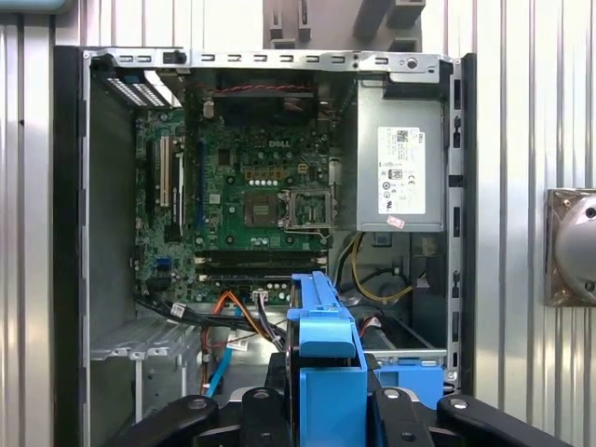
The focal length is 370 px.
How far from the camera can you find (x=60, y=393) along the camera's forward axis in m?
0.305

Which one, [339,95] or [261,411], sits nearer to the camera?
[261,411]

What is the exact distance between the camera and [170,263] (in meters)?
0.460

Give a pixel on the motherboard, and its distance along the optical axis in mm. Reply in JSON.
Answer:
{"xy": [252, 186], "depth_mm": 467}

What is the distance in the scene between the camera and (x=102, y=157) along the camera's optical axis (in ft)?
1.248

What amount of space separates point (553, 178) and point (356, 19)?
13.43 inches

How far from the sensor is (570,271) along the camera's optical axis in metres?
0.470

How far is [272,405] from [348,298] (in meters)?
0.385

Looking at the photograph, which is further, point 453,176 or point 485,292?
point 485,292

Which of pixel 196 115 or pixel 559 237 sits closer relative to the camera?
pixel 196 115

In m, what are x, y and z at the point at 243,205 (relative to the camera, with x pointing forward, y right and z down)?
(0.466, -0.067, -0.030)

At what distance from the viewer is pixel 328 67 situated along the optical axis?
314 millimetres

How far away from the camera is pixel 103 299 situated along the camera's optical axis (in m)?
0.377

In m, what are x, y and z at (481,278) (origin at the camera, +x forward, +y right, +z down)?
(0.498, 0.252, 0.068)

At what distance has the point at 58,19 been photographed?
478mm

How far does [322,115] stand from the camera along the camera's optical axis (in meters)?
0.434

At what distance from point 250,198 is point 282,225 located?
5.2cm

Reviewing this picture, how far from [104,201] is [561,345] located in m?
0.607
